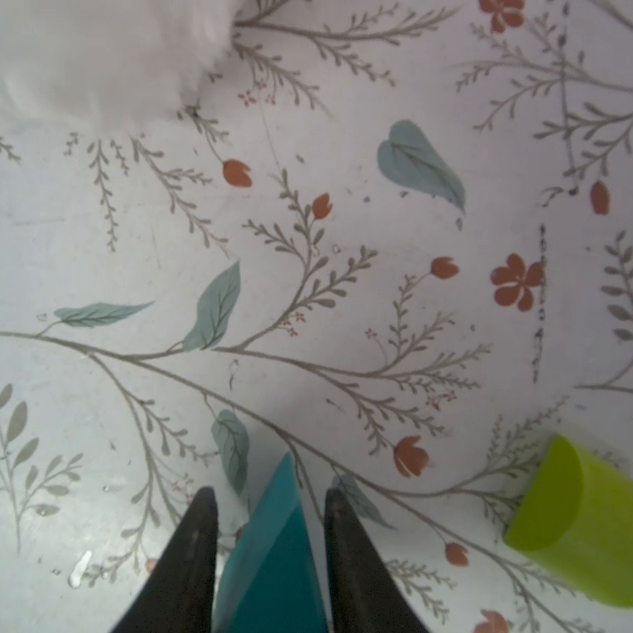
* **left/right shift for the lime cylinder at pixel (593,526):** 8.5 centimeters right.
